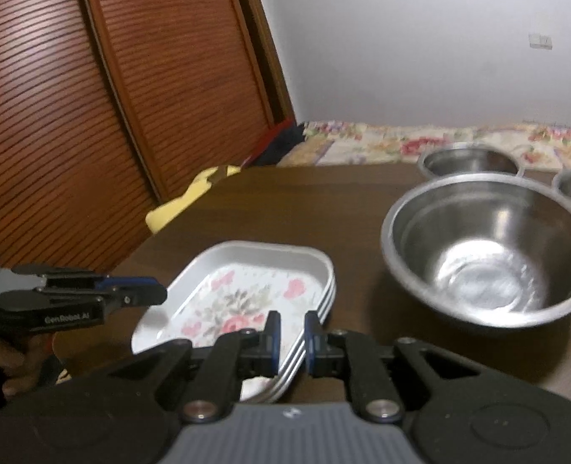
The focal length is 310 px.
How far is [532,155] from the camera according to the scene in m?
0.879

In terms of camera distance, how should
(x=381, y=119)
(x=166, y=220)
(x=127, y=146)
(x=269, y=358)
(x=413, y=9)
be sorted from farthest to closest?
(x=381, y=119)
(x=413, y=9)
(x=127, y=146)
(x=166, y=220)
(x=269, y=358)

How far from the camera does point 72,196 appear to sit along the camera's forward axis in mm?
755

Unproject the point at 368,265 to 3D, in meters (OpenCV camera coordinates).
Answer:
(0.081, 0.032, 0.295)

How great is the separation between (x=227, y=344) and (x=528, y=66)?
2.284 metres

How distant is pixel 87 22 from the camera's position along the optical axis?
65.8 centimetres

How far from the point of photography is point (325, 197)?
17.07 inches

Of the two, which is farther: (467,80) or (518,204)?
(467,80)

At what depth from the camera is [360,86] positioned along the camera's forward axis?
2.071 meters

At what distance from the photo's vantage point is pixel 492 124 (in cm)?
170.1

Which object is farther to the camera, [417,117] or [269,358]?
[417,117]

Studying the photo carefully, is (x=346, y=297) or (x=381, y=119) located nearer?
(x=346, y=297)

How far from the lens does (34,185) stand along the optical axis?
2.114ft

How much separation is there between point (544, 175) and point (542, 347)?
0.291 meters

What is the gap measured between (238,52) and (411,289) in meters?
1.357

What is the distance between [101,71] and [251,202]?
750 millimetres

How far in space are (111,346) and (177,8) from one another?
1167 millimetres

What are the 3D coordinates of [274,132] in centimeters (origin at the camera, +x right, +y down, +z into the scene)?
(-5.1, -46.9, 142.2)

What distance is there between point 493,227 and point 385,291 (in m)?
0.121

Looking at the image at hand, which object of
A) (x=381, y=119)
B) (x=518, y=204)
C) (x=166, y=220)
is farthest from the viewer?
(x=381, y=119)

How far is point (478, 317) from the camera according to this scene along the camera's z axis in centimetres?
14.1

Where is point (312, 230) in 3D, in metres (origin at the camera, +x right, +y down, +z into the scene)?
(0.032, -0.002, 0.372)

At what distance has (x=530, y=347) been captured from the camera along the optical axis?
0.534 feet
